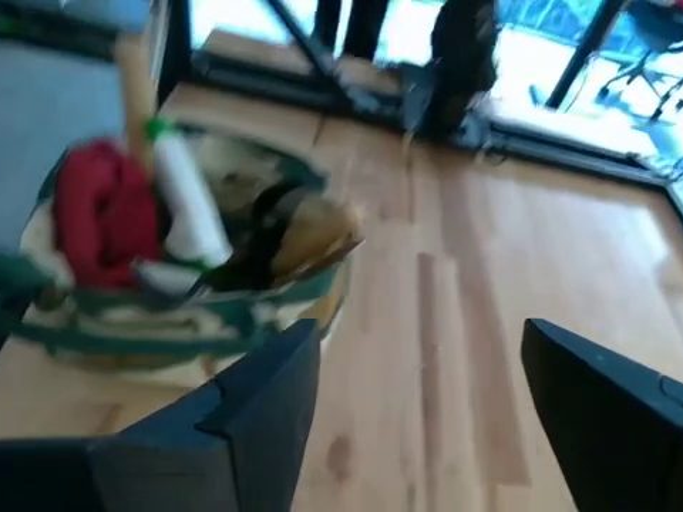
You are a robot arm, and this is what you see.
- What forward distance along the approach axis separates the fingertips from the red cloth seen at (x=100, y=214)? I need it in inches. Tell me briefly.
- It's 6.1in.
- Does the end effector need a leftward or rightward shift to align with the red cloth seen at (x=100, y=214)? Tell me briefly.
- I'm going with left.
